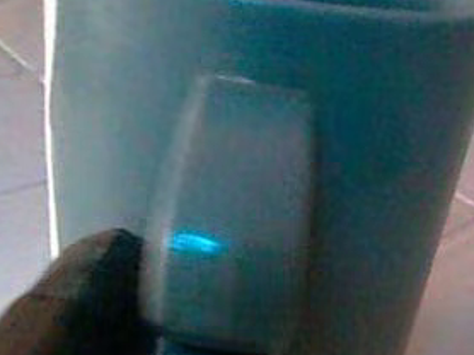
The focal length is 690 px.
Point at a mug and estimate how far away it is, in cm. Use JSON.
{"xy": [263, 94], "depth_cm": 8.6}
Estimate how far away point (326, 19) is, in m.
0.085
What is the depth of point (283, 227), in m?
0.072
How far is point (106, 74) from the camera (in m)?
0.093
